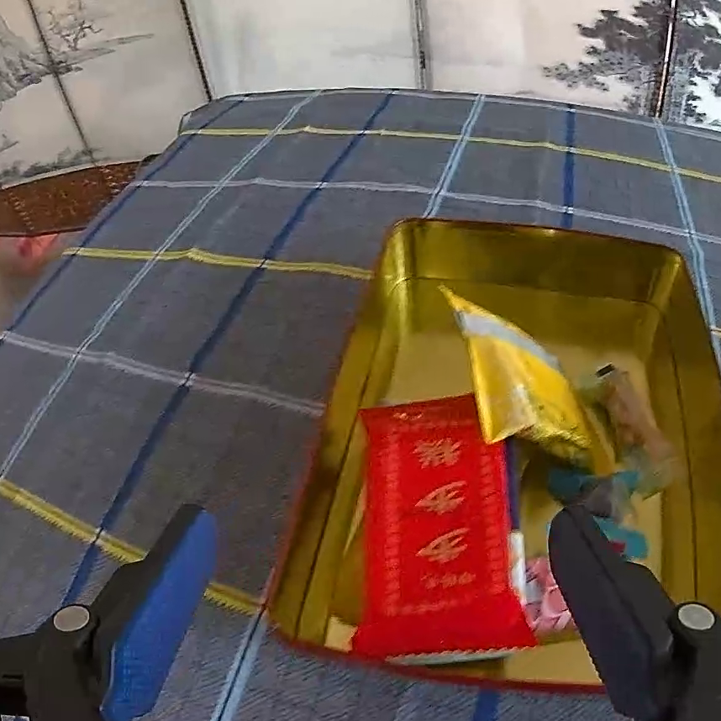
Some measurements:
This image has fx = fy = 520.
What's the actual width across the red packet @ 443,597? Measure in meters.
0.052

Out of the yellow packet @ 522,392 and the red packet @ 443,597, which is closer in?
red packet

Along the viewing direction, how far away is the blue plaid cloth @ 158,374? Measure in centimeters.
30.5

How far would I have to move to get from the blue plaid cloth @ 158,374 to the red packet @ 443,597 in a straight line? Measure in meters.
0.229

